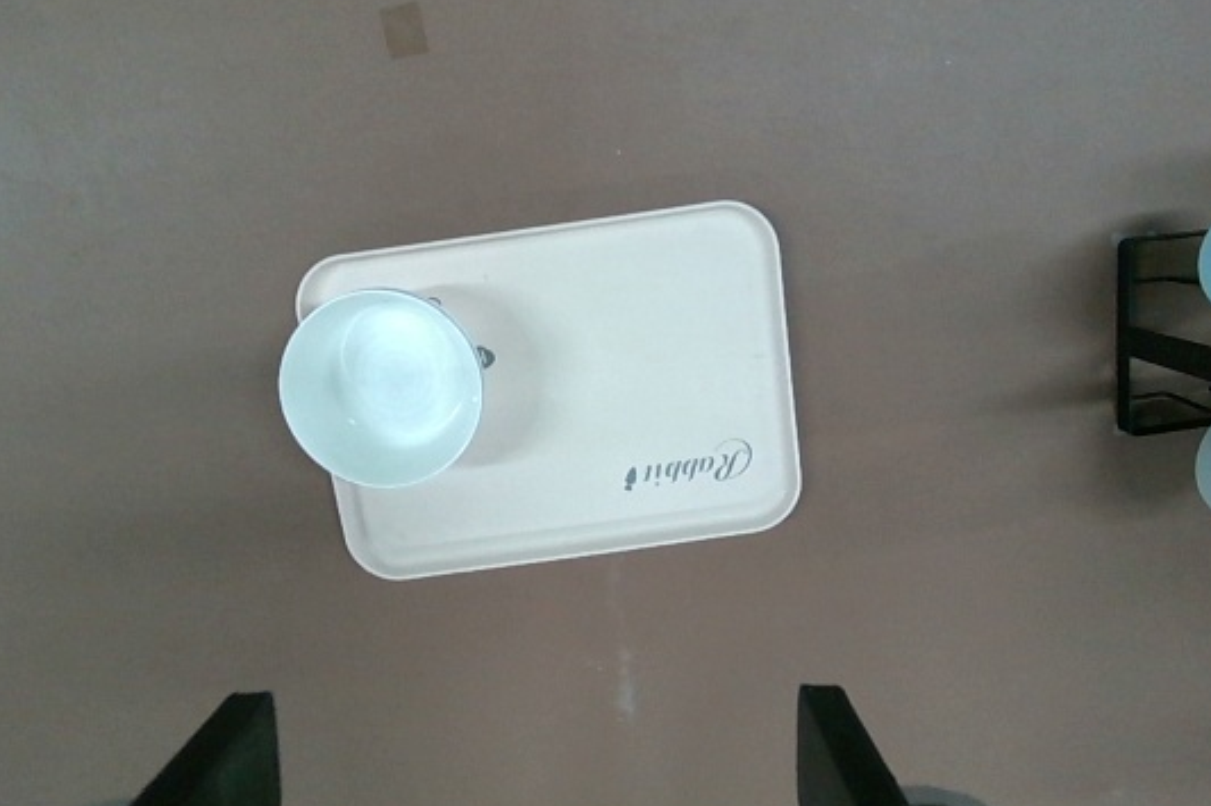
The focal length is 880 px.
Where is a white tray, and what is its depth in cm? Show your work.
Location: (639, 425)
Edges: (531, 231), (577, 554)
Size in the image = sqrt((577 - 531)**2 + (554 - 231)**2) = 326 px
Physical size ~ 21.9 cm
Depth = focal length * physical size / size in the image = 880 * 21.9 / 326 = 59.1 cm
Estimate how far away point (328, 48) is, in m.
0.534
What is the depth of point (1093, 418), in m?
0.589
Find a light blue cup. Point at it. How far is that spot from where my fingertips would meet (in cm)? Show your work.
Where the fingertips would meet: at (542, 706), depth ~ 16.4 cm
Light blue cup: at (380, 375), depth ~ 55.5 cm
Ahead = object depth - fingertip depth = 55.5 - 16.4 = 39.1 cm
Right of the fingertips ~ -12.7 cm
Down from the fingertips ~ -6.1 cm
Total distance = sqrt(ahead**2 + right**2 + down**2) = sqrt(39.1**2 + (-12.7)**2 + (-6.1)**2) = 41.6 cm
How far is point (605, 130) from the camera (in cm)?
54.6
